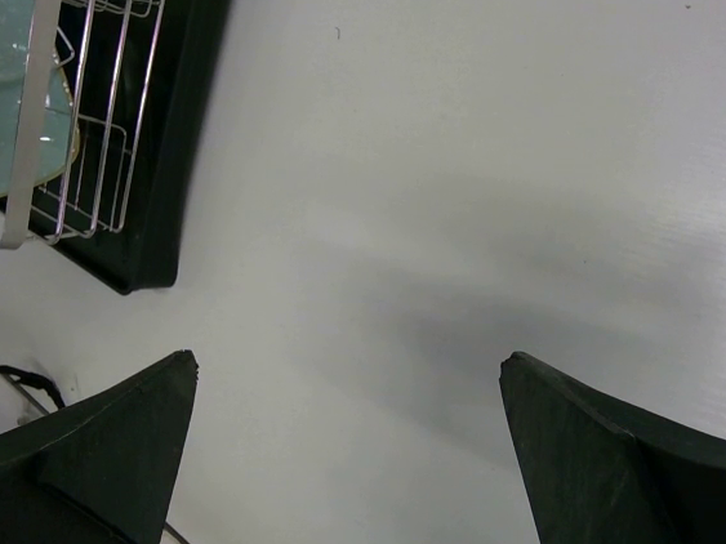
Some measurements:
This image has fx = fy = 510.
### Which one is less deep in the scene, point (650, 14) or point (393, 23)?
The closer one is point (650, 14).

### How far away from the viewer does point (431, 433) sit?
About 304 millimeters from the camera.

### what is distance of point (486, 89) to the camera
The camera is 287 millimeters from point (486, 89).

